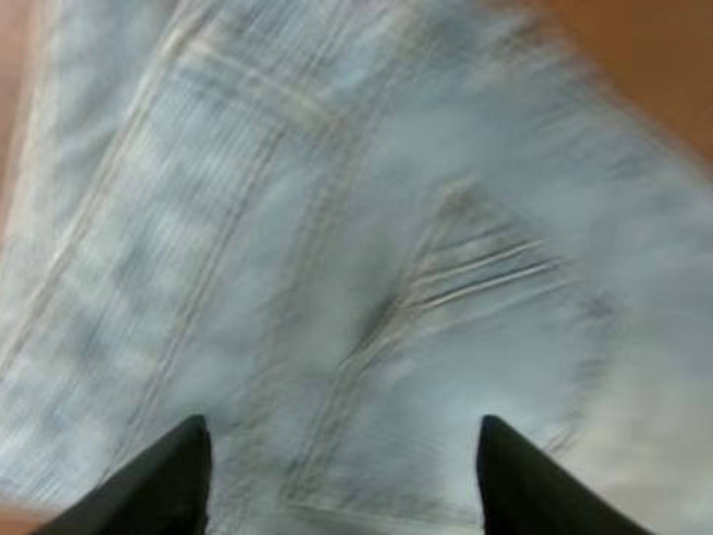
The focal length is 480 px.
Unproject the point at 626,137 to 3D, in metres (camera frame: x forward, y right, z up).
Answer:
(0.228, 0.127, 0.061)

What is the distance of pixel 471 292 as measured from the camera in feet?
0.711

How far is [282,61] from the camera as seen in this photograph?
0.166 m

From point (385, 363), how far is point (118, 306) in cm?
10.8

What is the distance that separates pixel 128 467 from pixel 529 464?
6.0cm

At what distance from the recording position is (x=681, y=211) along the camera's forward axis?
0.252m

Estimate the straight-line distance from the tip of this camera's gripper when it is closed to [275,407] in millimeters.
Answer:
108

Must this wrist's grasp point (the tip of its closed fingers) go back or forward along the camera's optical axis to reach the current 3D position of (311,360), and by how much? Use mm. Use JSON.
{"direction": "forward", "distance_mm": 101}

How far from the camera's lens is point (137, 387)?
6.86 inches

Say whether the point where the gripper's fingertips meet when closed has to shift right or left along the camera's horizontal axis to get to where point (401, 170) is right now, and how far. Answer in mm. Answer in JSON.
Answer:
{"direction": "right", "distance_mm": 20}

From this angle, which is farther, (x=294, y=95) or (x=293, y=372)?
(x=293, y=372)

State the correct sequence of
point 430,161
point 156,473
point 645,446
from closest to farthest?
1. point 156,473
2. point 430,161
3. point 645,446

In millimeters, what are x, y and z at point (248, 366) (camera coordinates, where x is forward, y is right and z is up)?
(188, -42, -39)

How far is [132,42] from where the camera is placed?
0.149 m

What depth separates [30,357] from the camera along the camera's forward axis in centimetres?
16.0

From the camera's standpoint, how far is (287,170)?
17.5cm

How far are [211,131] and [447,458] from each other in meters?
0.182

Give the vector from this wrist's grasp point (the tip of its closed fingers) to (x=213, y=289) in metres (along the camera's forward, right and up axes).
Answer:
(0.081, -0.050, 0.026)

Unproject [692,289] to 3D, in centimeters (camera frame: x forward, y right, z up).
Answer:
(26.9, 18.7, -1.2)

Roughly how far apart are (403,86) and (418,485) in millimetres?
180

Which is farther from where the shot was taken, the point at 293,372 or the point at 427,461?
the point at 427,461

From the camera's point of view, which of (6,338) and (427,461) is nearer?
(6,338)

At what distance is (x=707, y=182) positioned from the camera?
0.254m

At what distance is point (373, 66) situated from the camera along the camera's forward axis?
0.583ft

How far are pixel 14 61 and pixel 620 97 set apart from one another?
0.779 ft

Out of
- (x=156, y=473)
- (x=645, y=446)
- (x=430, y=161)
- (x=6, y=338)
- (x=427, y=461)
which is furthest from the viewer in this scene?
(x=645, y=446)

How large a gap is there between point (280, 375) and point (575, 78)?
0.179m
